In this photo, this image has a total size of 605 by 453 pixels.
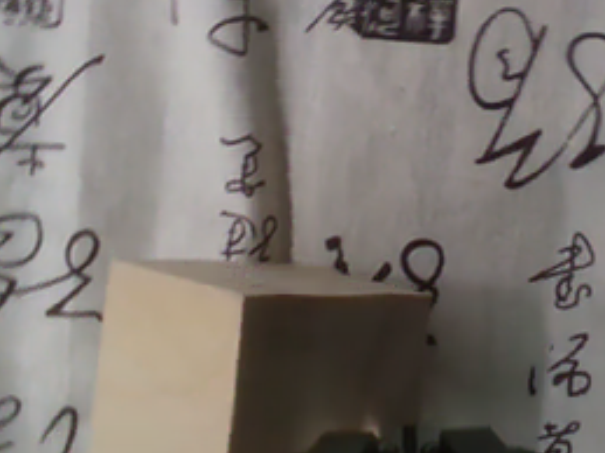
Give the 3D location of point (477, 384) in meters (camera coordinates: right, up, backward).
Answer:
(0.052, -0.047, -0.313)

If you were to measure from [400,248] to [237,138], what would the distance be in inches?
2.34

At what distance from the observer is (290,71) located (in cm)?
31.6

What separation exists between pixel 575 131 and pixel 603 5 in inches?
1.49

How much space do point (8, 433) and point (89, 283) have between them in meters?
0.052

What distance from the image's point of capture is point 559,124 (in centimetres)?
30.2

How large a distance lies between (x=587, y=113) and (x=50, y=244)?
16.7 cm

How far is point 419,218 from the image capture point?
31.2 cm

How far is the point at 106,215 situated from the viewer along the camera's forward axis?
12.98 inches

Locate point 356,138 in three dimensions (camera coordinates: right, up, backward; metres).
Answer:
(0.016, 0.026, -0.314)

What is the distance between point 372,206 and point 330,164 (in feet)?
0.059

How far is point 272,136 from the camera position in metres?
0.319

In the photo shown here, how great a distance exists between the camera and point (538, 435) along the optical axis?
30.9 centimetres

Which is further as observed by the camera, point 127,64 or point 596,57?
point 127,64

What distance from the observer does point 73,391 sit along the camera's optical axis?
33.6 cm

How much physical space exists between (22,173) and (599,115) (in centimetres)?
17.5

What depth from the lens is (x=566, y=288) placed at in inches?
12.00

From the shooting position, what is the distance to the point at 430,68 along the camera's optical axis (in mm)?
308

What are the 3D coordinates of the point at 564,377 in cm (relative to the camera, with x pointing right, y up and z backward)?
(7.7, -4.5, -30.8)
